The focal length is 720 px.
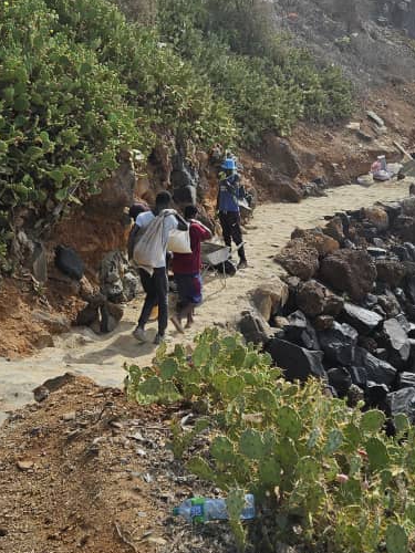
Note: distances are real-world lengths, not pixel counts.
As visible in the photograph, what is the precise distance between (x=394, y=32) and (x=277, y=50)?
49.2 ft

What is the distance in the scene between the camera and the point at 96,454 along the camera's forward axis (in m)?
3.61

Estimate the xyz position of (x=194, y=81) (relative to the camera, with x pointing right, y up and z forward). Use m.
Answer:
(-0.21, 3.18, 11.58)

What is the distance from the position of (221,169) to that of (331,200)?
309 cm

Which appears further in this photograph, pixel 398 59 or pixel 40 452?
pixel 398 59

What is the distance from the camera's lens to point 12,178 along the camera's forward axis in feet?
22.2

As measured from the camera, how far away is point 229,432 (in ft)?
12.1

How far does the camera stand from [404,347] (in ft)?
26.9

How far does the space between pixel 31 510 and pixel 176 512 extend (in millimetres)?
700

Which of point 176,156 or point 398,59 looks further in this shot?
point 398,59

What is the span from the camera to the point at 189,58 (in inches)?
540

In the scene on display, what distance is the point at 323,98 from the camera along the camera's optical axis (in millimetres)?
16355

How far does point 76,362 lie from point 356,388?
9.10 ft

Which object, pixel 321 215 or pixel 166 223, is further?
pixel 321 215

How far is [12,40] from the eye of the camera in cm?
754

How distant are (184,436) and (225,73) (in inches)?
442

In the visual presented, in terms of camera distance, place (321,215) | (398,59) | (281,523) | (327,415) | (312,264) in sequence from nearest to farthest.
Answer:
(281,523) < (327,415) < (312,264) < (321,215) < (398,59)

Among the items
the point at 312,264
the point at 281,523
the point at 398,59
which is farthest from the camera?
the point at 398,59

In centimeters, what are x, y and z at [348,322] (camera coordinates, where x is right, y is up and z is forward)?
(166, -53, 855)

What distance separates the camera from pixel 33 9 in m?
8.59

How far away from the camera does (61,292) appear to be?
6.93 m

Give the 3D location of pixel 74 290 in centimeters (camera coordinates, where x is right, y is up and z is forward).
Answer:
(-128, -13, 704)

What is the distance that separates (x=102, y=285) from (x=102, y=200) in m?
1.01
